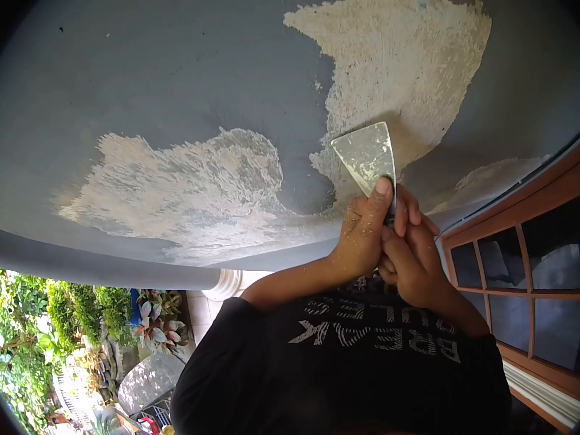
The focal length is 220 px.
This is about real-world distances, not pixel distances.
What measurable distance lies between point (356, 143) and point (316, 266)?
151 mm

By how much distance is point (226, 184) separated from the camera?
0.860 ft

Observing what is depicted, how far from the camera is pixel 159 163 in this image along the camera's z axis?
0.614ft

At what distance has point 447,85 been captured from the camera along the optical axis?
0.445ft

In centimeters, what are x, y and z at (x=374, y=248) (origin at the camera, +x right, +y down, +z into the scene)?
(8.2, 3.0, 20.5)

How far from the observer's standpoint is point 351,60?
120 millimetres

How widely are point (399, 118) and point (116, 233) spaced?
460 mm

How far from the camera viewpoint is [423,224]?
19.9cm

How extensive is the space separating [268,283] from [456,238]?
124.5cm

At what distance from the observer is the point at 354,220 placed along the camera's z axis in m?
0.217

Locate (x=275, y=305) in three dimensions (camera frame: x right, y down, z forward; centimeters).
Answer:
(-2.2, 12.9, 30.9)

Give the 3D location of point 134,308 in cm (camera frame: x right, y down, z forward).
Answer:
(-137.9, 78.2, 148.2)

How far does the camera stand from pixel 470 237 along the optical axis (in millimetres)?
890

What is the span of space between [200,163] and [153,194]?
8.9 cm

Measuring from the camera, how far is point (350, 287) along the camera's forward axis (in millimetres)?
440

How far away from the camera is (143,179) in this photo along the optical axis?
203 millimetres
